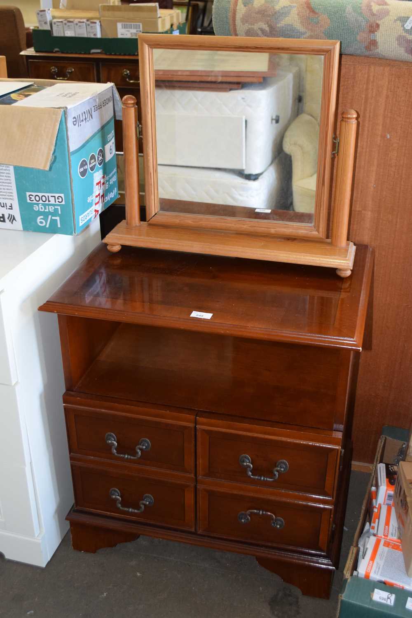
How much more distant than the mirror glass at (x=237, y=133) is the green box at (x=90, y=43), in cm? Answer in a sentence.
The gap is 166 centimetres.
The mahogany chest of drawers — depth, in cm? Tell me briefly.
Depth: 212 centimetres.
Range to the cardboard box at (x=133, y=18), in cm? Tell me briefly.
Around 366 centimetres.
